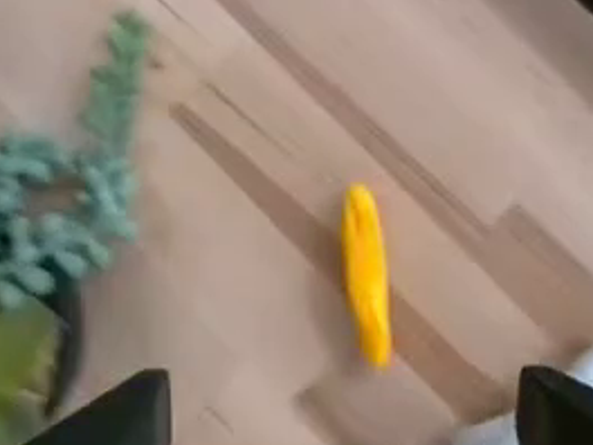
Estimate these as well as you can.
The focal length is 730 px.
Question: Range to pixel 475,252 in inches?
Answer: 10.8 inches

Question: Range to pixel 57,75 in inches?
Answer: 11.4 inches

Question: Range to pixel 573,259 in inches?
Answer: 10.7 inches

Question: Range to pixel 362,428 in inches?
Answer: 10.6 inches

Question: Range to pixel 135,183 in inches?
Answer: 10.9 inches

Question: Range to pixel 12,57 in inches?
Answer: 11.5 inches

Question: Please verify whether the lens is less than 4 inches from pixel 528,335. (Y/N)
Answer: N

